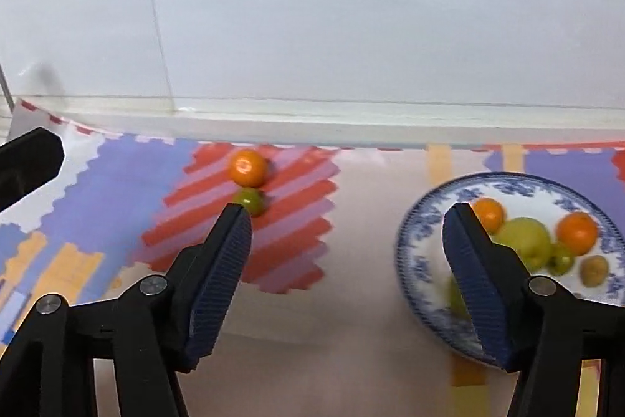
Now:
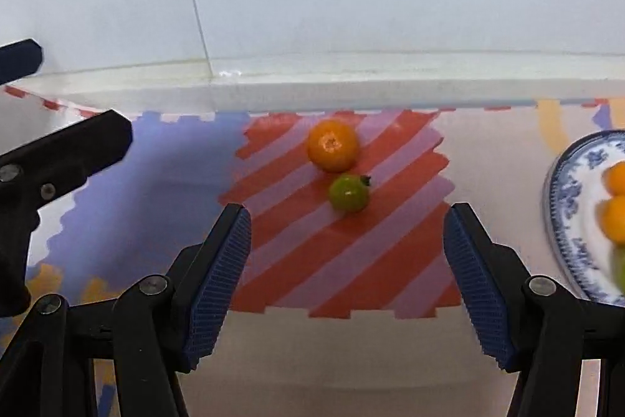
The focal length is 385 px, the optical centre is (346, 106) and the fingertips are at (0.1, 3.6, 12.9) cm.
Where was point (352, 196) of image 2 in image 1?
[249, 204]
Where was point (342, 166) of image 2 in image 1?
[252, 183]
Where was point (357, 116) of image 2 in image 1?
[276, 149]
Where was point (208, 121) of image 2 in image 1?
[169, 144]
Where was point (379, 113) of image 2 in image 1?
[293, 147]
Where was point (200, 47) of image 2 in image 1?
[166, 87]
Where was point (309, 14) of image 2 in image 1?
[243, 67]
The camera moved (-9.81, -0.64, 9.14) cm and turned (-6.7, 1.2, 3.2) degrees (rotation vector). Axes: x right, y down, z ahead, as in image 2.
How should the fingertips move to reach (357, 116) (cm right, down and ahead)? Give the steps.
Same point in image 1: (276, 149)
Lens distortion: small
Without the rotation = (276, 149) rotated by (6.7, -1.2, -3.2) degrees = (269, 108)
Shift in x = 269 − 357 = -88 px
Pixels from centre = 269 − 346 = -77 px
Depth = (focal length × move right − pixels from centre × move ahead) ÷ shift = (385 × (-9.81) − (-77) × 9.14) ÷ (-88) = (-3776.85 − (-703.78)) ÷ (-88) = -3073.07 ÷ (-88) = 34.9 cm
Right of the camera = (x − centre x) × depth ÷ focal length = (357 − 346) × 34.9 ÷ 385 = 1.0 cm
Down from the camera = (y − centre y) × depth ÷ focal length = (116 − 106) × 34.9 ÷ 385 = 0.9 cm
Offset = (right, down, depth) − fingertips = (1.0, 0.9, 34.9) − (0.1, 3.6, 12.9) = (0.9, -2.7, 22.0) cm
Is that point where the fingertips would close? no
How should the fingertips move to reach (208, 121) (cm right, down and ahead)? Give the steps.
Same point in image 1: (169, 144)
Lens distortion: too large to triangulate
Estimated depth ≈ 35.3 cm
Right of the camera ≈ -13.3 cm
Down from the camera ≈ 1.5 cm
Offset = (right, down, depth) − fingertips = (-13.3, 1.5, 35.3) − (0.1, 3.6, 12.9) = (-13.4, -2.1, 22.4) cm
Is that point where the fingertips would close? no
